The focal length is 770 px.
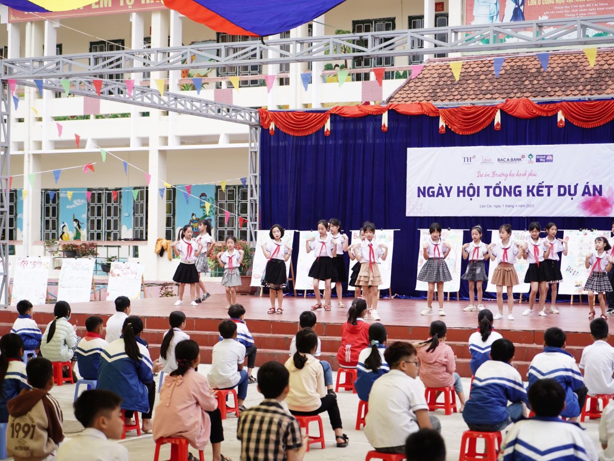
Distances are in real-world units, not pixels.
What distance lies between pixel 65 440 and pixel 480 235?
7.05 metres

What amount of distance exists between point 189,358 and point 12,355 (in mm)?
1245

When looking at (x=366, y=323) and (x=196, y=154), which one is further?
(x=196, y=154)

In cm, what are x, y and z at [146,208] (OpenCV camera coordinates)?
(-416, -58, 1992)

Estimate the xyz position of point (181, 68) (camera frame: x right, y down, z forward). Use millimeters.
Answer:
(-1599, -2071, 9831)

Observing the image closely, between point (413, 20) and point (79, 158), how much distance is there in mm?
9212

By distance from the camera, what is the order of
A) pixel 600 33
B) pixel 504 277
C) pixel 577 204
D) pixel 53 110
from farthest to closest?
pixel 53 110 → pixel 600 33 → pixel 577 204 → pixel 504 277

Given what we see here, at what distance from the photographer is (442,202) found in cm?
1298

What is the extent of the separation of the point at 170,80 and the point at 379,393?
14942 mm

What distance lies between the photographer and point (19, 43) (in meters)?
19.9

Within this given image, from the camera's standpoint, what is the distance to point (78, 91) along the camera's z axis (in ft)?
36.5

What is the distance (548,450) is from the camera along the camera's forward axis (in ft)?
10.3

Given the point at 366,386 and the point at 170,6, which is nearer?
the point at 366,386

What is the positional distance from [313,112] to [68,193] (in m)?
8.24

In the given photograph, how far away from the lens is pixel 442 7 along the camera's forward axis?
17.5 m

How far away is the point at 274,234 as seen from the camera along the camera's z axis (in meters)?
10.5

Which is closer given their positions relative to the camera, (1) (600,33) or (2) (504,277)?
(2) (504,277)

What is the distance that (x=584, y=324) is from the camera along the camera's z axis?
9185 mm

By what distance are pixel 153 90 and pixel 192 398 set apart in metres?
8.53

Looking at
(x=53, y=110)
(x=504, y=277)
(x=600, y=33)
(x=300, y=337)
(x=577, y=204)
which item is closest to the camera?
(x=300, y=337)

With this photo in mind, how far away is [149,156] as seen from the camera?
61.4 ft

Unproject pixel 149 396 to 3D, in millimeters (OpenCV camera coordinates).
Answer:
(-1210, 1271, 5906)

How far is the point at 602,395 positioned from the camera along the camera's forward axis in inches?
228
